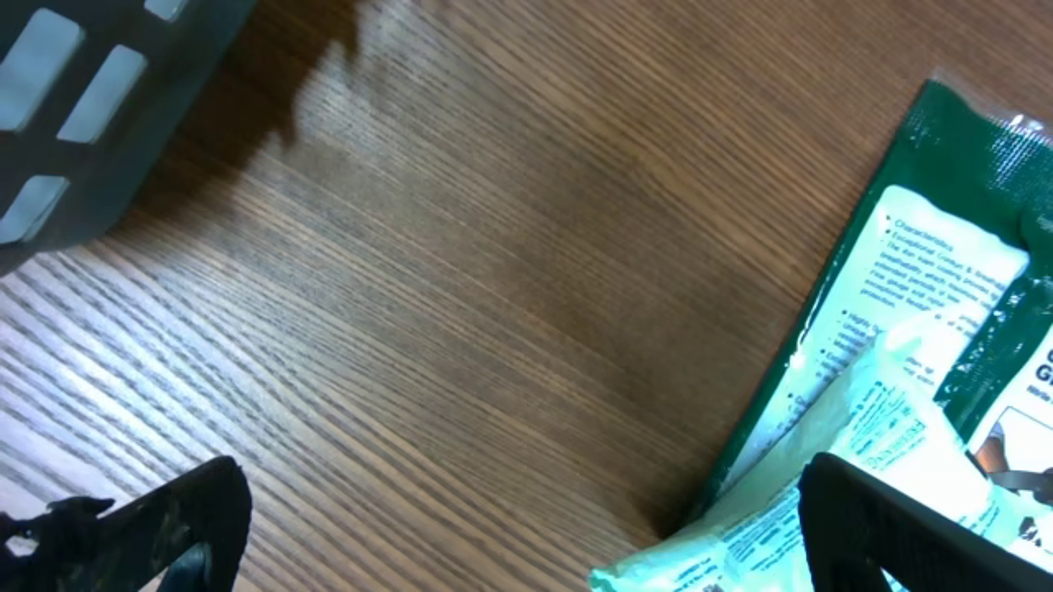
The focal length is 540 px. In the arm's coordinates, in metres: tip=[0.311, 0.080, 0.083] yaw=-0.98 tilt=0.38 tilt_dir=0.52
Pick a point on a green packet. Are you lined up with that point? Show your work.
Green packet: at (945, 244)
Spot straight below the gripper: (518, 372)
Error right in the picture ≈ 0.145 m
Error up in the picture ≈ 0.047 m
Picture right, in the arm's axes = (cos(yaw), sin(yaw)) = (cos(-0.98), sin(-0.98)) = (0.557, -0.830)
Picture up, in the arm's axes = (-sin(yaw), cos(yaw)) = (0.830, 0.557)
Move = error right × picture right + error up × picture up = 0.145 × (0.557, -0.830) + 0.047 × (0.830, 0.557) = (0.120, -0.094) m
New position = tip + move = (0.311, 0.080) + (0.120, -0.094) = (0.431, -0.014) m
Length of the move = √(0.120² + (-0.094)²) = 0.152 m
Lined up (within 0.02 m)? 0.152 ≥ 0.02, so no
